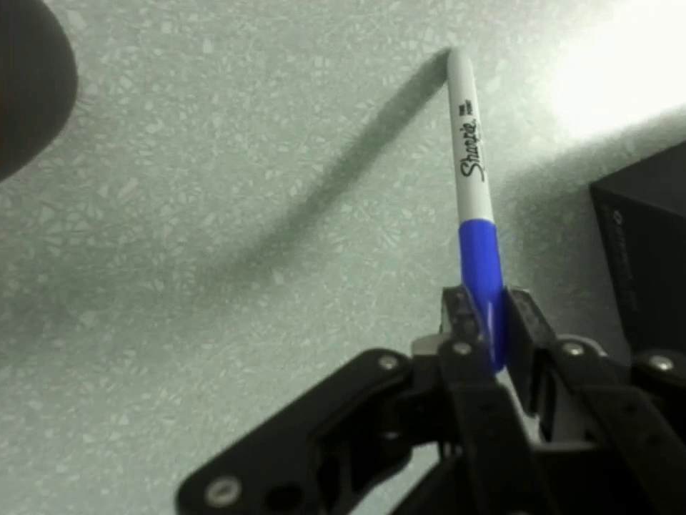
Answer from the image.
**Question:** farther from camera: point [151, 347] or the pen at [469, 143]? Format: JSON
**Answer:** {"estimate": "point [151, 347]"}

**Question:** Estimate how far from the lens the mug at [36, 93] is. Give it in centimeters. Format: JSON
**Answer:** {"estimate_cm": 17.7}

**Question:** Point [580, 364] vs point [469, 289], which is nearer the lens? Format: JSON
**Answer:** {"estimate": "point [580, 364]"}

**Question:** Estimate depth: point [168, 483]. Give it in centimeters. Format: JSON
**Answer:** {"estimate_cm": 26.8}

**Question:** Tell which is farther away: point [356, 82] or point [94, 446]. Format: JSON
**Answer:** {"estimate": "point [94, 446]"}

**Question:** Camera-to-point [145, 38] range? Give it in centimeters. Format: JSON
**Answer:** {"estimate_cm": 20.9}

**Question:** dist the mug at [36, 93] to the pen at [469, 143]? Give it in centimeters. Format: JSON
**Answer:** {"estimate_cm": 14.5}

